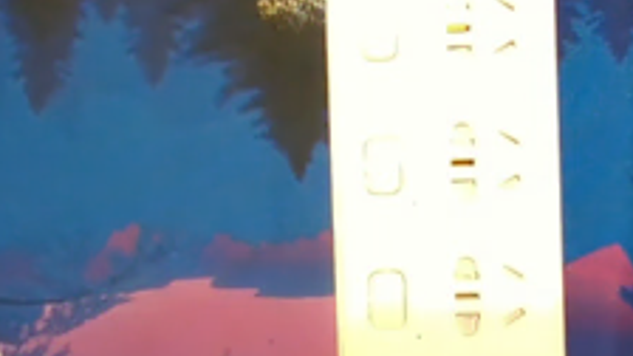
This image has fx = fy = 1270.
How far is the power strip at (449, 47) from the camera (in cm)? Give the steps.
Actual span ≈ 7.0 cm
Edges: (329, 51), (555, 44)
Span in pixels = √((555 − 329)² + (51 − 44)²) = 226 px
Depth = focal length × actual span ÷ span in pixels = 1270 × 7.0 ÷ 226 = 39.3 cm
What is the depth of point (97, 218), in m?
0.427
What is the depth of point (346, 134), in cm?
40.1
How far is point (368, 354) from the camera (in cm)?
40.0
